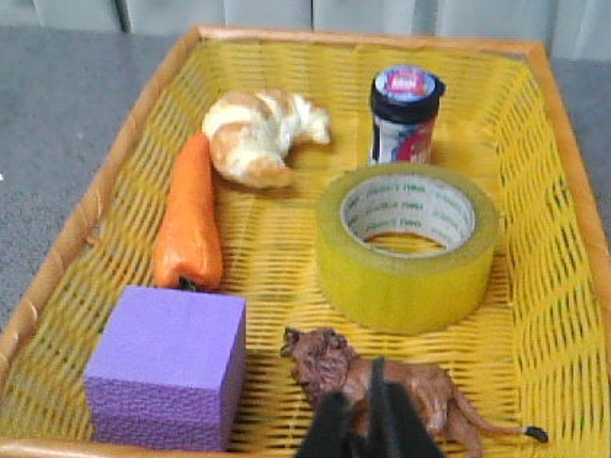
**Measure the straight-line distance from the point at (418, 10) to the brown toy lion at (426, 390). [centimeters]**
~45.8 centimeters.

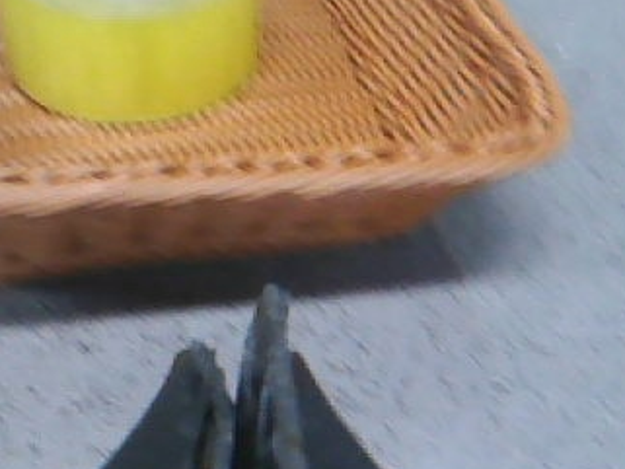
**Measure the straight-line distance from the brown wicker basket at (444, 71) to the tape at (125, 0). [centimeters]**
~12.6 centimeters.

